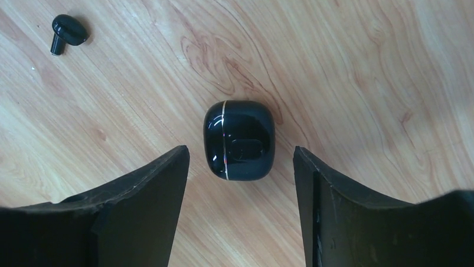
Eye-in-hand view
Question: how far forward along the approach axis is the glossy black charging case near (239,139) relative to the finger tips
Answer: 0.6cm

